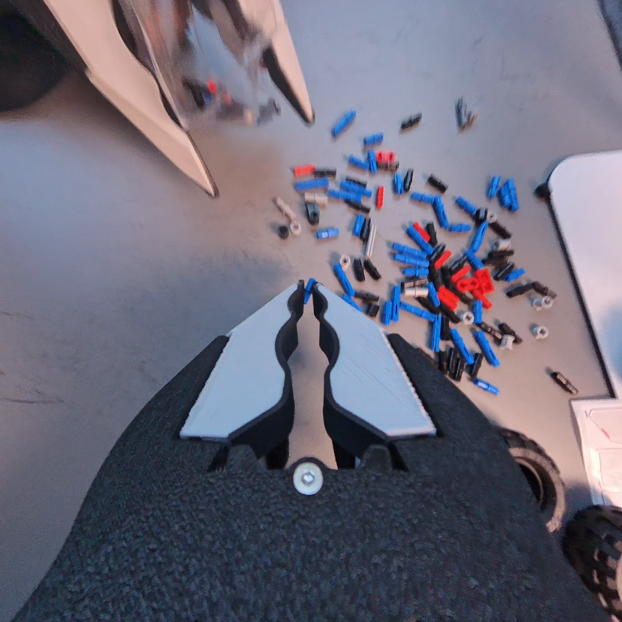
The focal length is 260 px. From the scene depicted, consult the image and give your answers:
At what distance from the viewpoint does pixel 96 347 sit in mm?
166

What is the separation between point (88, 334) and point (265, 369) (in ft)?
0.506

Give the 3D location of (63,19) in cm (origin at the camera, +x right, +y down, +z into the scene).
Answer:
(-9.9, -11.6, 10.4)

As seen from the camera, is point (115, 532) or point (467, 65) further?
point (467, 65)

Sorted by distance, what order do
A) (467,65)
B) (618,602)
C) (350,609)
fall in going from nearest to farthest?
(350,609), (618,602), (467,65)

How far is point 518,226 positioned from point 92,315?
301mm

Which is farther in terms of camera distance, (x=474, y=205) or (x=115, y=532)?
(x=474, y=205)

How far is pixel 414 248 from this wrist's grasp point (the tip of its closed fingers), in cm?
8.1

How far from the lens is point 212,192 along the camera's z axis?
0.476 feet

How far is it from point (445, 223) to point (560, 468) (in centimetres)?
17.2

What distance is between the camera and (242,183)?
0.189 meters

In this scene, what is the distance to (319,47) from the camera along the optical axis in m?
0.211

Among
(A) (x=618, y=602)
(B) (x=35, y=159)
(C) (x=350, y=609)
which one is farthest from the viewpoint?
(B) (x=35, y=159)

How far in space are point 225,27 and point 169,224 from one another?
112 millimetres

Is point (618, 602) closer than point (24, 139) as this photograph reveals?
Yes

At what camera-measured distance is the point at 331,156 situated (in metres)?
0.196

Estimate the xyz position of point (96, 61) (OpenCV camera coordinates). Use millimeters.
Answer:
(-91, -106, 111)

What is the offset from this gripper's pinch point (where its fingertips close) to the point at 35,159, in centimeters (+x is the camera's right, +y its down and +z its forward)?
(-19.7, -9.4, 3.3)

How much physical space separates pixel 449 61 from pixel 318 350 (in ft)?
0.848

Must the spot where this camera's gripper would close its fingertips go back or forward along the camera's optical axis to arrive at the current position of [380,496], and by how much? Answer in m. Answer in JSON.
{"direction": "back", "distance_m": 0.103}

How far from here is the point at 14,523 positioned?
0.146m

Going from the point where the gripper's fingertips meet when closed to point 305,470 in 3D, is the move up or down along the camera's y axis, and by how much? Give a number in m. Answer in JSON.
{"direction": "down", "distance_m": 0.049}

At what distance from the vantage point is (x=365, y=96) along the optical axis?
20.5 centimetres

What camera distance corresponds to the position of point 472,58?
21.5 centimetres

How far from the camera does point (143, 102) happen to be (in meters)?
0.120

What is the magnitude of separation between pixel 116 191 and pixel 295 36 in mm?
188

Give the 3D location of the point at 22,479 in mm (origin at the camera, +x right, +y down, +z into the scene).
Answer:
(-166, 97, 151)
